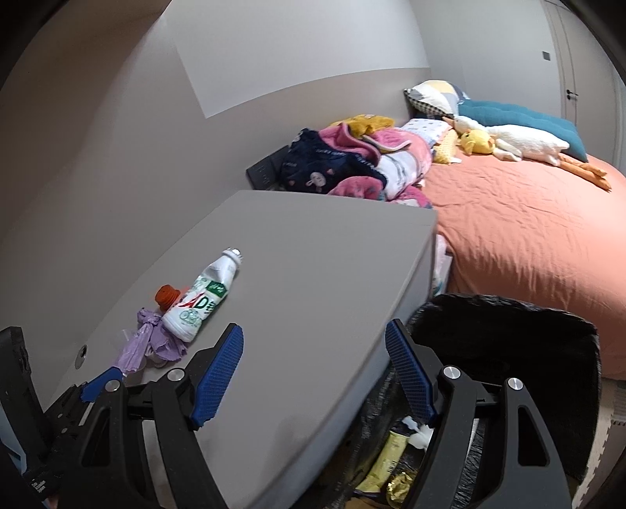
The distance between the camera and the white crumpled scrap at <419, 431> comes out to 32.5cm.
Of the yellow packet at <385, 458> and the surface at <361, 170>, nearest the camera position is the yellow packet at <385, 458>.
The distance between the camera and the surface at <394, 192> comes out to 65.7cm.
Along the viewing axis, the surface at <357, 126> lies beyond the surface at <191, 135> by 18.2cm.
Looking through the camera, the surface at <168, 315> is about 25.1cm away.
